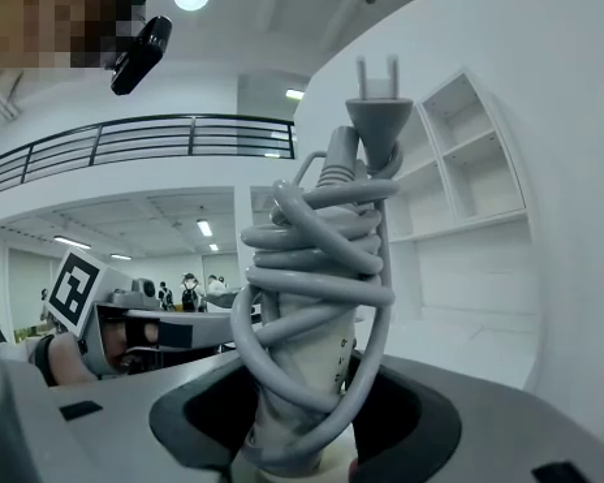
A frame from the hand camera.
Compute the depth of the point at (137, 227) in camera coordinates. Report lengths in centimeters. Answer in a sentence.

The z-distance from the camera to the point at (137, 227) is 326.1 cm.

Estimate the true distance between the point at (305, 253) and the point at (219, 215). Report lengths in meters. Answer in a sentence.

Going straight from the point at (305, 253) to the point at (219, 215) covers 4.004 m.

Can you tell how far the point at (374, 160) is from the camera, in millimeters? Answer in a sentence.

From the lens, the point at (374, 160) is about 92 mm away.

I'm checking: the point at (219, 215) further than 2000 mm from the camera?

yes

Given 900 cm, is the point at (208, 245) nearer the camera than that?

yes

